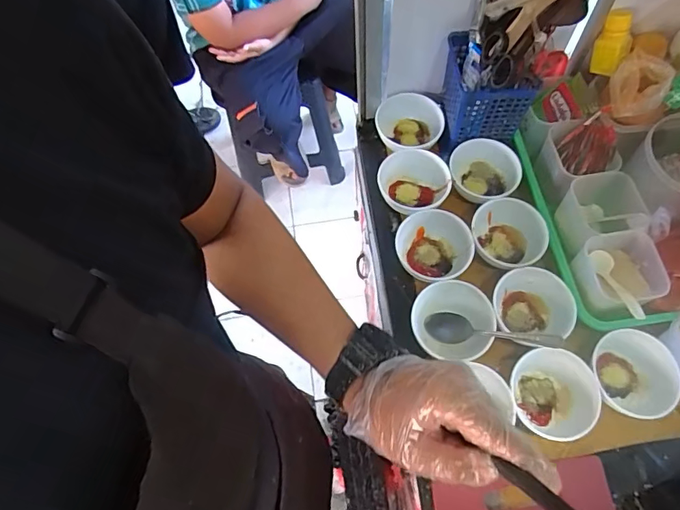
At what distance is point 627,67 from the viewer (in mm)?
535

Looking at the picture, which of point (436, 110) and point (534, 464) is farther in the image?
point (436, 110)

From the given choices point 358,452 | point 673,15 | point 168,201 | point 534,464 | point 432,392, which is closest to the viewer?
point 168,201

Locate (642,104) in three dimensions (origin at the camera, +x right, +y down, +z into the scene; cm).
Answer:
(35.6, -17.7, 51.9)

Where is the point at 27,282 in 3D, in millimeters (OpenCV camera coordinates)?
(-121, 10, 201)

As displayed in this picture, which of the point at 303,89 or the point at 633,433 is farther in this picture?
the point at 303,89

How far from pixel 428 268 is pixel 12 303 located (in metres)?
0.45

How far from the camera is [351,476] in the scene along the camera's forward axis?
2.847 feet

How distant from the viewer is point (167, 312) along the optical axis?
0.852 feet

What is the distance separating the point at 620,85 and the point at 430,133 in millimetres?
247

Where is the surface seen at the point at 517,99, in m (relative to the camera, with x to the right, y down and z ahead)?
(0.214, -0.187, 0.543)

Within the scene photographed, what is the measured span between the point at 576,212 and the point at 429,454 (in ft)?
1.27

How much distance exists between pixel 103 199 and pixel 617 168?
569 mm

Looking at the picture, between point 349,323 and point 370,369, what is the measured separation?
5.9 centimetres

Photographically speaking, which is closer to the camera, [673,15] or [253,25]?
[673,15]

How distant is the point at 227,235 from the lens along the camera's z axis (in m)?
0.47

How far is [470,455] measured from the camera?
329 millimetres

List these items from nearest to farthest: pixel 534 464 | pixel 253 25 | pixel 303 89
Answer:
pixel 534 464, pixel 253 25, pixel 303 89

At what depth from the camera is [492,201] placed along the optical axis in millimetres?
590

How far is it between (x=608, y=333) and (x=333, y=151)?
1.16 metres

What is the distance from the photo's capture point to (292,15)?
3.758 feet

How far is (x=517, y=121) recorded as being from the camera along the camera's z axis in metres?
0.59

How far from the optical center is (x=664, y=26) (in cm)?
59.4
